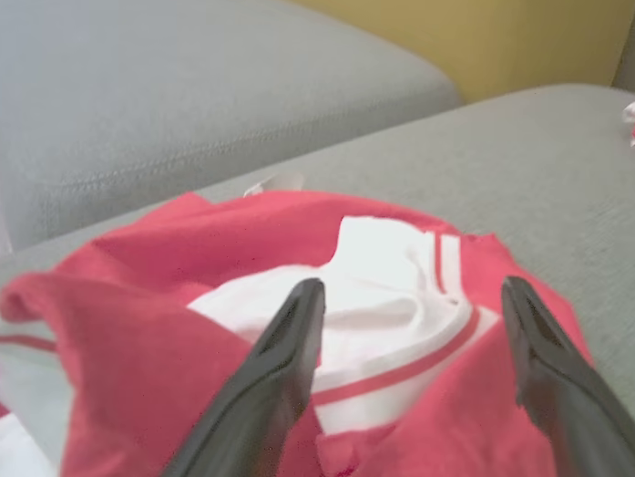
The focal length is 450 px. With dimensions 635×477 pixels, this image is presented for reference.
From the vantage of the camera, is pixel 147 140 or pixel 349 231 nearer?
pixel 349 231

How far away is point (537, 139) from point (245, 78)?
1.129 ft

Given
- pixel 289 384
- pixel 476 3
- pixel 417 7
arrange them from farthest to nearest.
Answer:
pixel 417 7 → pixel 476 3 → pixel 289 384

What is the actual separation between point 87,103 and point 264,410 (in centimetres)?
53.5

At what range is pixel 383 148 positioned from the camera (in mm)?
367

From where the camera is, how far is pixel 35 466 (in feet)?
0.465

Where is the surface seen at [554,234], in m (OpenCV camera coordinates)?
(0.140, -0.003, 0.244)

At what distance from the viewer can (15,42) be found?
76.1 cm

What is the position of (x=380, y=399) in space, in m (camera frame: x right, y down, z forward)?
(0.015, 0.039, 0.106)

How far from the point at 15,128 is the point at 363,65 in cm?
39.5

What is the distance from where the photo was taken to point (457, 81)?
666 millimetres

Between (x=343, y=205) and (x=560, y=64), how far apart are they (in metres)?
0.555

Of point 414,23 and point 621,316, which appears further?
point 414,23

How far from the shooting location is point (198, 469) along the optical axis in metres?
0.064

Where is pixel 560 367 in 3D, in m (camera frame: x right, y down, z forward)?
(0.041, 0.022, 0.068)

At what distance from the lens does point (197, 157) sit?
0.473 meters

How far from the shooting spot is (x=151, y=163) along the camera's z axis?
460 millimetres

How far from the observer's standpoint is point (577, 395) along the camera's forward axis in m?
0.063

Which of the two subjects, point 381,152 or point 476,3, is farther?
point 476,3

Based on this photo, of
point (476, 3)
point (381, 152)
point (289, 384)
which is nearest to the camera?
point (289, 384)

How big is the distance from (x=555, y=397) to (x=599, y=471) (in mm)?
14

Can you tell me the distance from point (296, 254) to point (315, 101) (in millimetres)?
345

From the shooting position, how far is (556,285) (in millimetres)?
212
